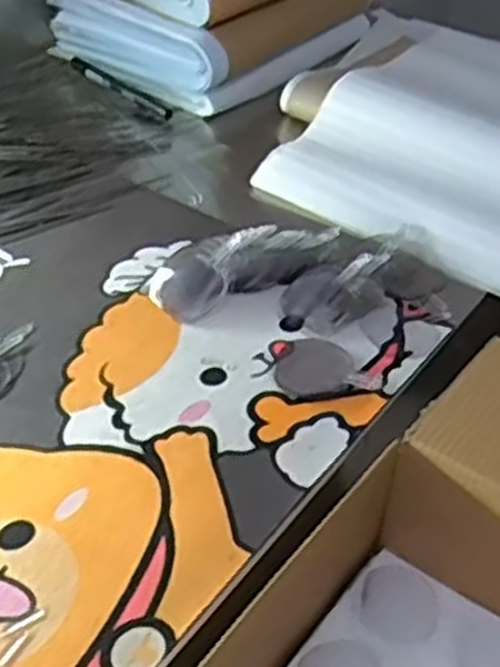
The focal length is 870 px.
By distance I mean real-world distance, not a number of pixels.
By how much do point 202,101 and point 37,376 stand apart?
438 millimetres

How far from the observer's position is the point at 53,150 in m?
0.882

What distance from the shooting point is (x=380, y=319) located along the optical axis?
2.385ft

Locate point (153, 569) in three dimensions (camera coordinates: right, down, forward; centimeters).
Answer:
(-5.6, 14.3, 53.8)

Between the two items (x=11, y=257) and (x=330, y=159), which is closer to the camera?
(x=11, y=257)

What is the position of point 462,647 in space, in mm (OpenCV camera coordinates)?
(151, 224, 598)

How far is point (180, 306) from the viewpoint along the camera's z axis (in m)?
0.736

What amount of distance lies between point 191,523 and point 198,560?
0.029m

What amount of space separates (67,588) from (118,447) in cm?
11.3

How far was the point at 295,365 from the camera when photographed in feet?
2.215

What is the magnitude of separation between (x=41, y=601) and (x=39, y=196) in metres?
0.432

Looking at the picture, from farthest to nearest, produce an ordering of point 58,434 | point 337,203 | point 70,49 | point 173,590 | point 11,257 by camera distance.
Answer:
point 70,49
point 337,203
point 11,257
point 58,434
point 173,590

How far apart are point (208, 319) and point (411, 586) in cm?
26.6

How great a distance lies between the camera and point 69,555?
1.794 feet

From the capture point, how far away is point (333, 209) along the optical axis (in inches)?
33.45

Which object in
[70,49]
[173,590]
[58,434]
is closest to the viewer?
[173,590]

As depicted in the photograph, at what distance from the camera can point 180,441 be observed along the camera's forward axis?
2.028 feet

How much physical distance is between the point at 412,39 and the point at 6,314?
2.320 feet

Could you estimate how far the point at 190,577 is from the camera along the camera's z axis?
0.535 metres

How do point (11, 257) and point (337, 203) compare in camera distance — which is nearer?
point (11, 257)

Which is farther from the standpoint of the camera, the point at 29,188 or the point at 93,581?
the point at 29,188

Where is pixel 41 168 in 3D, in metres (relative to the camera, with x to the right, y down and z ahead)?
(-0.190, -0.153, 0.866)

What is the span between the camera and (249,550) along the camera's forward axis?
0.550 m
